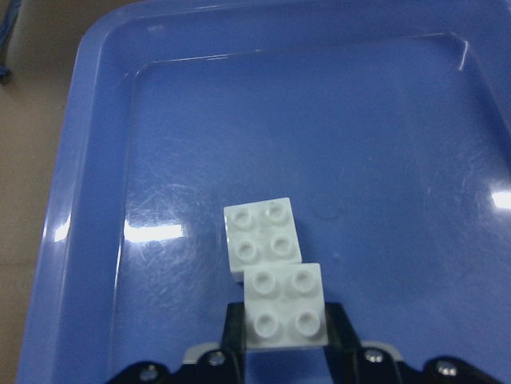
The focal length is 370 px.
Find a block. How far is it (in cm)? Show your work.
Position in the image: (259, 228)
Endpoints: (227, 245), (295, 233)
Size in pixels = sqrt((295 - 227)^2 + (245 - 233)^2) = 69 px
Real size ≈ 3.1 cm
Depth = focal length * real size / size in pixels = 370 * 3.1 / 69 = 16.6 cm
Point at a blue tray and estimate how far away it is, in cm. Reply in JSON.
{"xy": [364, 111], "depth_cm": 22.1}
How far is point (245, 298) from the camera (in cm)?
15.2
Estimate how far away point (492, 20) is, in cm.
22.1
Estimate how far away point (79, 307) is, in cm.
16.1
